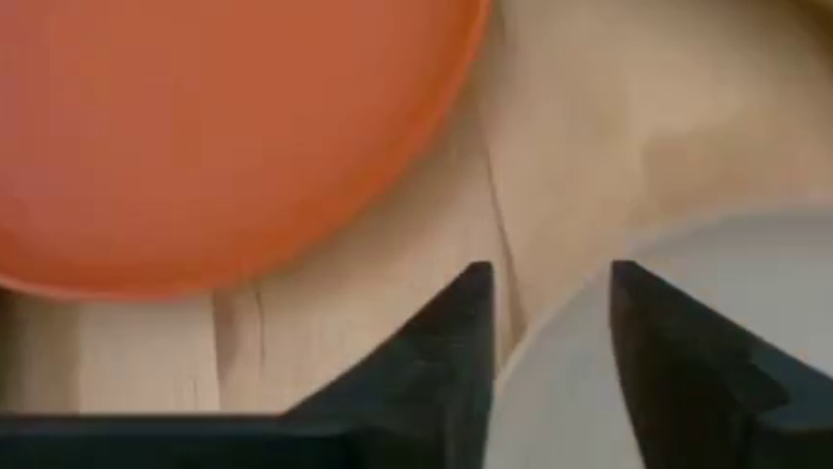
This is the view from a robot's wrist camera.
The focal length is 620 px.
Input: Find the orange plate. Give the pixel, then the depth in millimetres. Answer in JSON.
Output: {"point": [183, 42], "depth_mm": 209}
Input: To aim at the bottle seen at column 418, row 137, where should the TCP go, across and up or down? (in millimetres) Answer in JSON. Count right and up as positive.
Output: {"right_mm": null, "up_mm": null}
